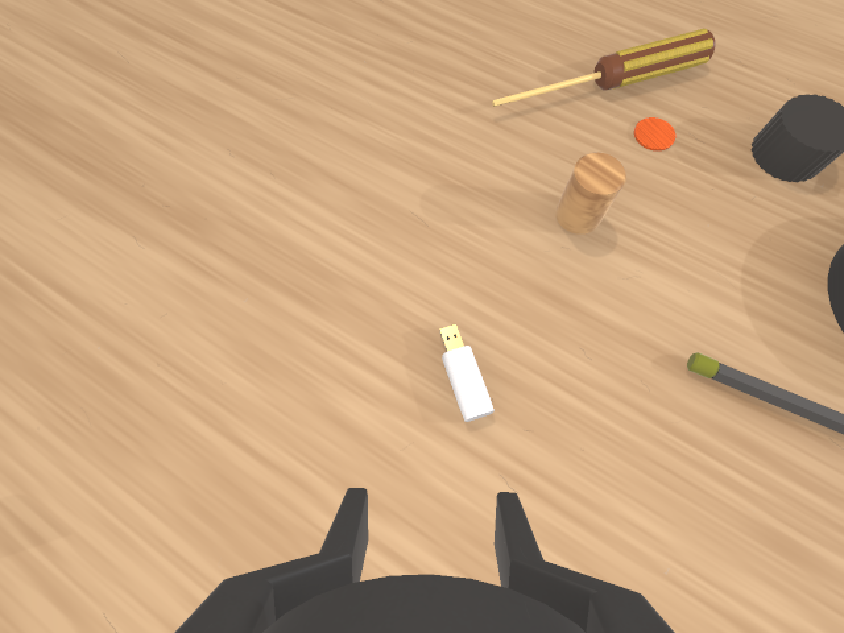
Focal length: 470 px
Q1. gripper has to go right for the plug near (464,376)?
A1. yes

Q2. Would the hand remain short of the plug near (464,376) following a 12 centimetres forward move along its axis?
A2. no

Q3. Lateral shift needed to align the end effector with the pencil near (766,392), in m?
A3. right 0.148 metres

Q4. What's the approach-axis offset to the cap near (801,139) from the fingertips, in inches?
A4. 6.0 inches

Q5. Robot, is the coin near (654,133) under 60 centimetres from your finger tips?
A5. yes

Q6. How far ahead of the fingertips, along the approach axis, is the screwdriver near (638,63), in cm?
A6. 19.2 centimetres

